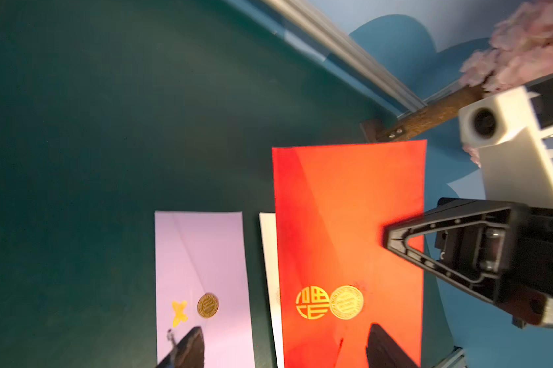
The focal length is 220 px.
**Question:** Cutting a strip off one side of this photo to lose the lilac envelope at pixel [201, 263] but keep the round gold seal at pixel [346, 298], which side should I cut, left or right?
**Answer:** Left.

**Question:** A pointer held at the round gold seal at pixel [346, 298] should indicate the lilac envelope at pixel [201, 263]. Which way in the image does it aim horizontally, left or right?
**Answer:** Left.

